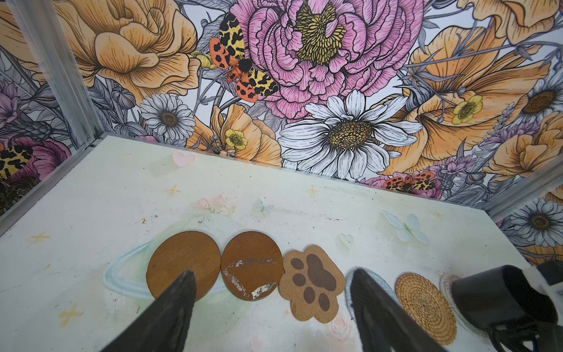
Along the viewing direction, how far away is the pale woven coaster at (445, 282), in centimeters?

The depth is 41.8 centimeters.

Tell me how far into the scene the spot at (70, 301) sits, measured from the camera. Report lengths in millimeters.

It's 268 millimeters away.

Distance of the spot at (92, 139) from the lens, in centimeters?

It's roughly 49.5 centimeters from the lens.

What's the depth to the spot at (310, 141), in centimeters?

The depth is 51.5 centimeters.

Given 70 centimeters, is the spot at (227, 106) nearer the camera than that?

Yes

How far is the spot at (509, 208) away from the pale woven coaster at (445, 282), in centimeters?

I'd say 43.1 centimeters.

